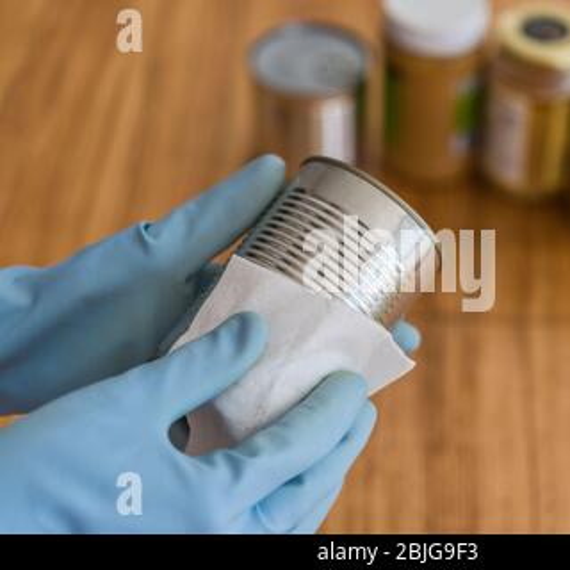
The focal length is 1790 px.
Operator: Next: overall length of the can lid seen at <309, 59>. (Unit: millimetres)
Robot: The longest side of the can lid seen at <309, 59> is approximately 74 millimetres.
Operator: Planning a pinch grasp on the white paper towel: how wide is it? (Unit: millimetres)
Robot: Width-wise, the white paper towel comes in at 97 millimetres.
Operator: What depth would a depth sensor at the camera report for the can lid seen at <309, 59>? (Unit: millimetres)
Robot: Relative to the camera, the can lid seen at <309, 59> sits at a depth of 1139 millimetres.
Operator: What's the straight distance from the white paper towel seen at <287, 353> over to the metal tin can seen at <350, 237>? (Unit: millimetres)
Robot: The real-world distance between the white paper towel seen at <287, 353> and the metal tin can seen at <350, 237> is approximately 62 millimetres.
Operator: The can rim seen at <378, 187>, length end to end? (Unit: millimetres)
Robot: Measured along its longest side, the can rim seen at <378, 187> is about 70 millimetres.
